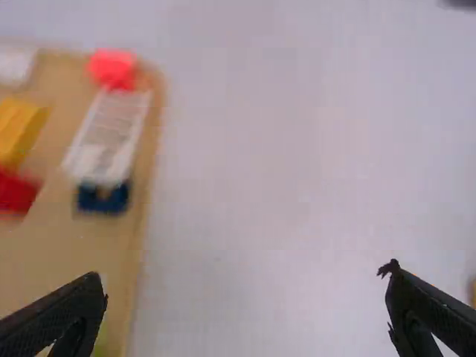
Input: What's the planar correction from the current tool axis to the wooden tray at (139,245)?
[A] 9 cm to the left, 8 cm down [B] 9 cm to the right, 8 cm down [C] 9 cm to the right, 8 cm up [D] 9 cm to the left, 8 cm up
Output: A
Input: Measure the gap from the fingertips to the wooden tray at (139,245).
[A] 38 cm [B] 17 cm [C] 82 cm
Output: B
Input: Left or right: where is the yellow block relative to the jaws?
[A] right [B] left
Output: B
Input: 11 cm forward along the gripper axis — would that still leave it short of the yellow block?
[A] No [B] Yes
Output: B
